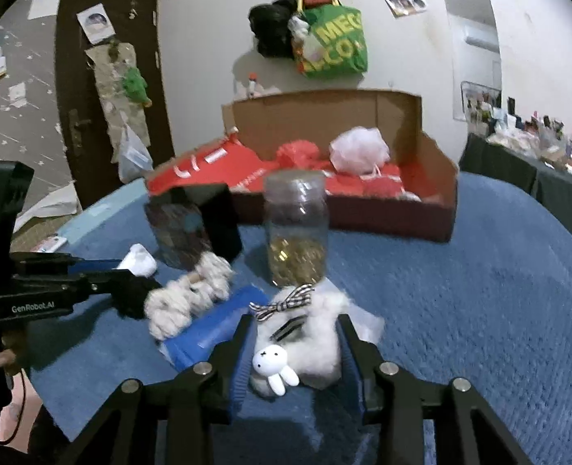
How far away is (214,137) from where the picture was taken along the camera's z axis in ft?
4.83

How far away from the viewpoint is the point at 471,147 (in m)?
0.92

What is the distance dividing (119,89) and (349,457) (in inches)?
64.47

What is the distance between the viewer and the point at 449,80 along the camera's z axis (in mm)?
879

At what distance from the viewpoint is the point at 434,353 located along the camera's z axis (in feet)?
0.36

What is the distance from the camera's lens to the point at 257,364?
0.315 ft

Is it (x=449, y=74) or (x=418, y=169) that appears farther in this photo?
(x=449, y=74)

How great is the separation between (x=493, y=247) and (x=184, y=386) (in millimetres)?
270

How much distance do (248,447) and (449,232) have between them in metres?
0.22

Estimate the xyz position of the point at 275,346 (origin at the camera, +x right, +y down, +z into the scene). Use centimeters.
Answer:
(-0.5, 5.0, 10.2)

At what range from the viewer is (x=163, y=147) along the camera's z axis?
1.49m

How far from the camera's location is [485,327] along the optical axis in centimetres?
11.6

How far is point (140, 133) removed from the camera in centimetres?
125.4

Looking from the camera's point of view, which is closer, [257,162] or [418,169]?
[418,169]

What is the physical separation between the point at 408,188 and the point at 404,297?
0.676 ft

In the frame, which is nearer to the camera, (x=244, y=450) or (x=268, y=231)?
(x=244, y=450)

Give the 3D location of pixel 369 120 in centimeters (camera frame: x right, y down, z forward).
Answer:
(14.3, -19.8, 39.2)

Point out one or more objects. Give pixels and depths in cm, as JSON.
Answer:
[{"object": "wad", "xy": [138, 260], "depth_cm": 19.5}, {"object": "blue packet", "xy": [210, 333], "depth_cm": 13.0}, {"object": "jar", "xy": [296, 235], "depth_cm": 15.6}, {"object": "white bunny charm", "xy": [272, 366], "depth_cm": 9.5}]
